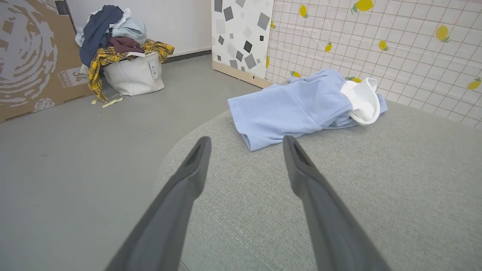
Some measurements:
Operator: Need to know the nearer one: the cardboard box or the blue cloth located at (298, 108).
Robot: It's the blue cloth.
Operator: how long is the blue cloth located at (298, 108)
Use centimeters.
Robot: Roughly 18.9 centimeters at its longest.
Operator: Does the blue cloth located at (298, 108) measure wider than 4 centimeters across? Return a boolean.
Robot: true
Operator: How far off is the cardboard box located at (42, 82) from the garment located at (124, 44) (centimeters)?
Robot: They're about 55.1 centimeters apart.
Operator: From where this photo was taken, how far away is the white bag (centimeters)?
Robot: It's roughly 112.6 centimeters from the lens.
